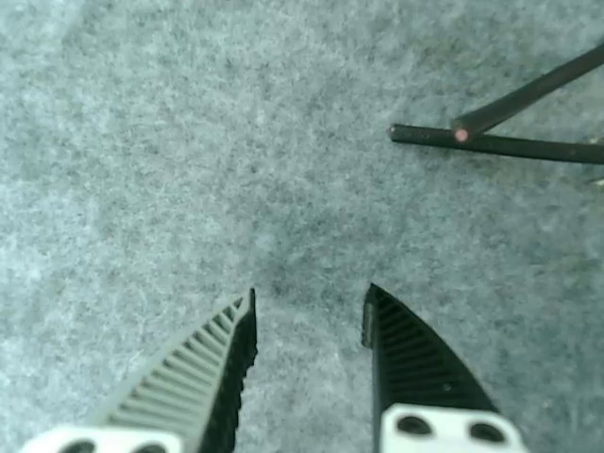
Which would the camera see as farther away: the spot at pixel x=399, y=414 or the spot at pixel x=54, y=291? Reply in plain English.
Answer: The spot at pixel x=54, y=291, it's more distant.
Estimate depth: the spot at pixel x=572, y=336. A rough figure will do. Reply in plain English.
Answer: I'd say 14 centimeters.
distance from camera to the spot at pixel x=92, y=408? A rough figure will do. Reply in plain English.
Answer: The spot at pixel x=92, y=408 sits about 14 centimeters away.
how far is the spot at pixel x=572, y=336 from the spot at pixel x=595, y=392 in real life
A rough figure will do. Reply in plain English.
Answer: Straight line: 2 centimeters.
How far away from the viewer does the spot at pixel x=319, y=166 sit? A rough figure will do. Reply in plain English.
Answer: It's about 13 centimeters away.
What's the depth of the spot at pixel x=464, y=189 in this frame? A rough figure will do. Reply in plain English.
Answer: It's roughly 13 centimeters from the lens.
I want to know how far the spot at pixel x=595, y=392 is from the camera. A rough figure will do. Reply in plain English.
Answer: 15 centimeters from the camera.
